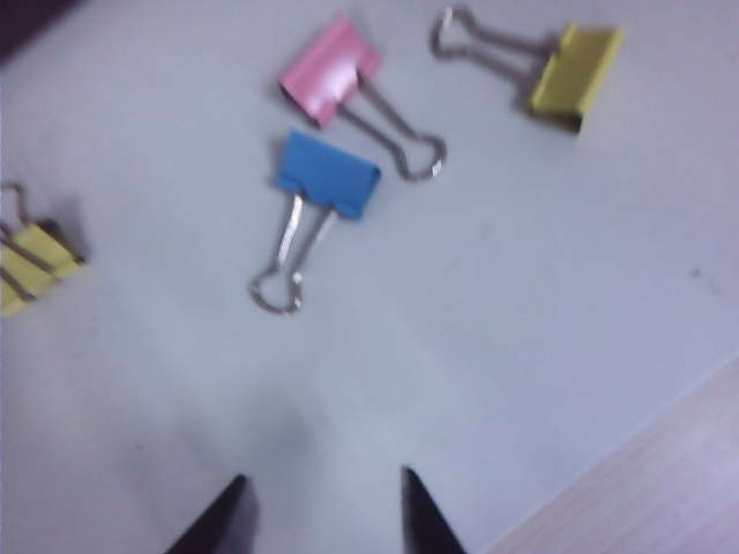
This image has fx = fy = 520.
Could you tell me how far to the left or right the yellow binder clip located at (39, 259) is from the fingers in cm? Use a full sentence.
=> The left-right offset of the yellow binder clip located at (39, 259) with respect to the end effector is 8.5 centimetres left.
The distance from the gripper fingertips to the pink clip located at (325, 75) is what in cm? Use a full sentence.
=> The distance separating the pink clip located at (325, 75) from the fingertips is 10.6 centimetres.
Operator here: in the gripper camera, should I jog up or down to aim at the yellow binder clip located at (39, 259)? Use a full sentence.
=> To be aimed dead at the yellow binder clip located at (39, 259), I should move in my camera view up.
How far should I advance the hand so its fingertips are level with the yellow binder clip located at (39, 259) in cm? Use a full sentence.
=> Looking down the gripper's axis, the fingertips are behind the yellow binder clip located at (39, 259) by 6.4 centimetres.
